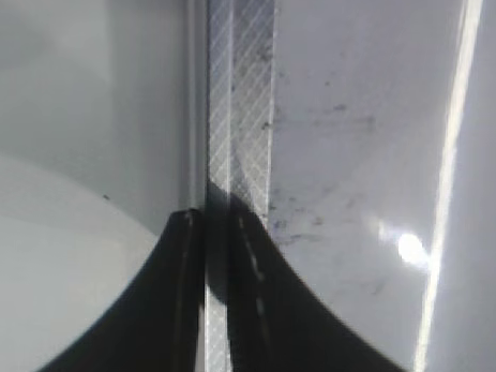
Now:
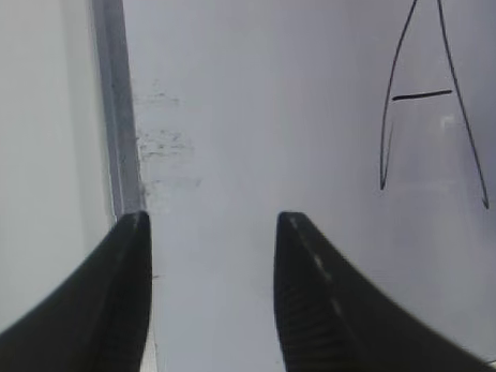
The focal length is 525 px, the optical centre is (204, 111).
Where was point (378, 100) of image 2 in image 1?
out of view
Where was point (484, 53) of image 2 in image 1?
out of view
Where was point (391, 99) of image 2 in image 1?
out of view
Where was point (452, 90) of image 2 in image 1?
out of view
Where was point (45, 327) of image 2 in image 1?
on the gripper
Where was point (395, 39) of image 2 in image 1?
out of view
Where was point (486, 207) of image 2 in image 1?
out of view
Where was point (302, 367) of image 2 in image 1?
on the gripper
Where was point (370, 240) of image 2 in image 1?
out of view
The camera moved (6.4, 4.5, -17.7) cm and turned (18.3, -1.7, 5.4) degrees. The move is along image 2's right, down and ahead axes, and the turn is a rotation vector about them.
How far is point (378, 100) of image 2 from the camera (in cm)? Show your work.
Match in image 1: out of view, so can't triangulate
Estimated depth ≈ 34.9 cm
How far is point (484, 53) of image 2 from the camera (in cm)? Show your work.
Match in image 1: out of view, so can't triangulate
Estimated depth ≈ 37.3 cm
